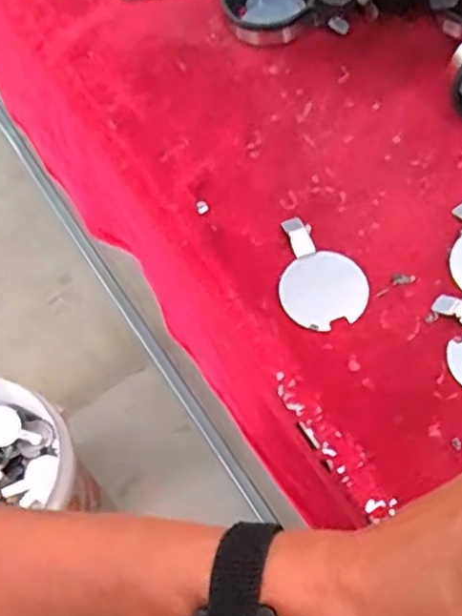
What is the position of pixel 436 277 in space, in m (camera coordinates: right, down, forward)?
(0.129, -0.019, 0.440)

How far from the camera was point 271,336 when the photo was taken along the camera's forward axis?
427 millimetres

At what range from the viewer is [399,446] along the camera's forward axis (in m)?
0.386

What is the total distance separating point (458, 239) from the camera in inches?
17.72

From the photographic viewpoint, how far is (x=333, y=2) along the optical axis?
0.531m

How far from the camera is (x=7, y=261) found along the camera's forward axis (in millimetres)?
1326

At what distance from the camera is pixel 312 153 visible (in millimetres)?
501

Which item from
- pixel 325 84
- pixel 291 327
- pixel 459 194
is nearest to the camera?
pixel 291 327

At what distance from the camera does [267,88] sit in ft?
1.754

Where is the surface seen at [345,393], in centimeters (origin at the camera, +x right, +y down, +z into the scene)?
(6.7, 5.0, 40.6)

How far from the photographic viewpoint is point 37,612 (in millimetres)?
279

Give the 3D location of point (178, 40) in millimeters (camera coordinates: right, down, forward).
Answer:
(-39, -199, 560)

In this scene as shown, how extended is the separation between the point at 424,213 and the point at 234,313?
14.4cm

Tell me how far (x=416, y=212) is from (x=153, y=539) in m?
0.289

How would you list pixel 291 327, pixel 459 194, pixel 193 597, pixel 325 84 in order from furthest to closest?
1. pixel 325 84
2. pixel 459 194
3. pixel 291 327
4. pixel 193 597

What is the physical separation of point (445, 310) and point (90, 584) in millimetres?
266

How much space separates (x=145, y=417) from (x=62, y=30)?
0.715m

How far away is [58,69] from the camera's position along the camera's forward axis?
556 mm

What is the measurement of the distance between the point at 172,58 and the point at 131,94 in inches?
1.83

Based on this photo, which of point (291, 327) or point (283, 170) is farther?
point (283, 170)

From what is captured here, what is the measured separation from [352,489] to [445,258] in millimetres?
165

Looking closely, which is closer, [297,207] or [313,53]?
[297,207]
